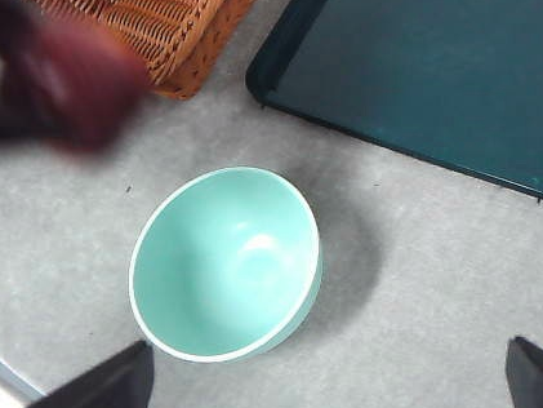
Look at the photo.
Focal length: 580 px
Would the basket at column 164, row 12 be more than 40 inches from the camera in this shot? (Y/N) N
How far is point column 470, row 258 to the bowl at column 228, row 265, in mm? It's about 158 millimetres.
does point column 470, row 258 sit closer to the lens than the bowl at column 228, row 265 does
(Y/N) Y
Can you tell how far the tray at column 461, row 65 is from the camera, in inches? Somewhere near 15.6 inches.
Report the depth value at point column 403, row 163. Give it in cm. Looks like 38.6 centimetres.
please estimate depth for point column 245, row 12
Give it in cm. Point column 245, row 12 sits about 50.3 centimetres away.
